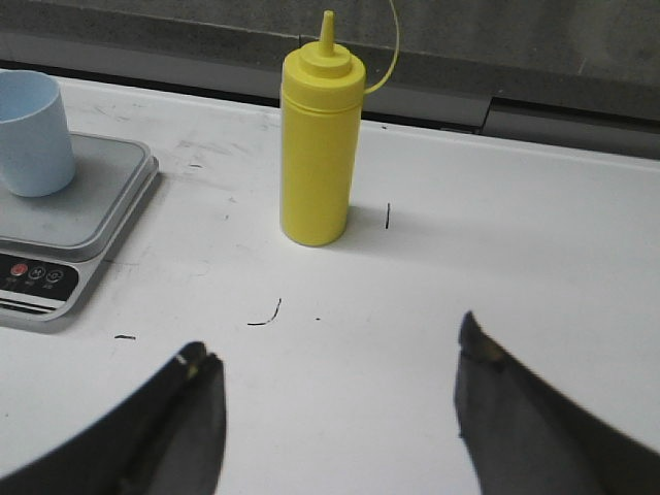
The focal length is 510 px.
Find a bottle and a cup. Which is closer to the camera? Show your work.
Bottle: pixel (324, 77), depth: about 35.2 cm
Cup: pixel (37, 165), depth: about 41.1 cm
Comparison: 35.2 < 41.1
Answer: bottle
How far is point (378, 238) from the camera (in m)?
0.479
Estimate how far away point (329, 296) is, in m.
0.428
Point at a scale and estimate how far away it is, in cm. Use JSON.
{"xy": [58, 236], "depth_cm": 40.9}
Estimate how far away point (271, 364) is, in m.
0.380
